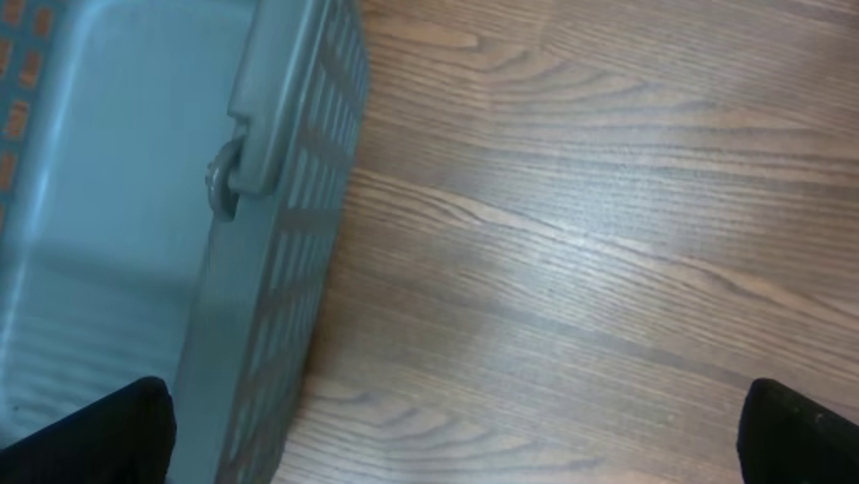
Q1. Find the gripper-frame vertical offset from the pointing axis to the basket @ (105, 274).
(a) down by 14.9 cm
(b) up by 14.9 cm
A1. (a)

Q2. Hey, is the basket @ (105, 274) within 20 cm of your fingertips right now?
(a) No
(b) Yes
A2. (a)

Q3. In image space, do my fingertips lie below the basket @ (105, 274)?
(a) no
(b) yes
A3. (b)

